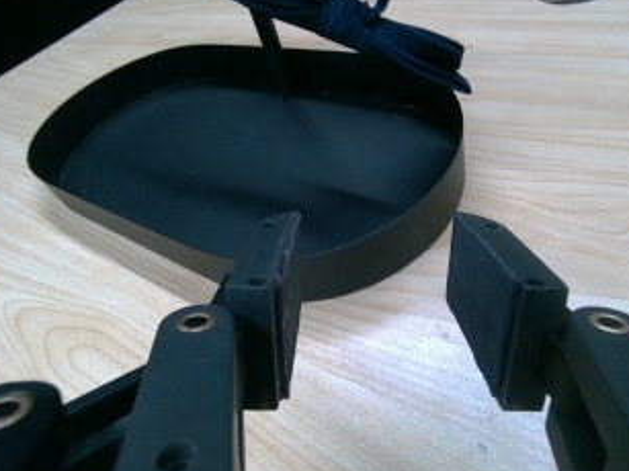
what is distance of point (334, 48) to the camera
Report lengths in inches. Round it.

14 inches, roughly.

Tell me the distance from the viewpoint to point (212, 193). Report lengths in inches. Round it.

I'd say 10 inches.

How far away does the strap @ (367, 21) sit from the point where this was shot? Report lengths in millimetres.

Close to 178 millimetres.

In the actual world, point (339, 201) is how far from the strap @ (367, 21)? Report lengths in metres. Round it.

~0.09 metres

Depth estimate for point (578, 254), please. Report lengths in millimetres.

Depth: 172 millimetres.

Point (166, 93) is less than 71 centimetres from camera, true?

Yes

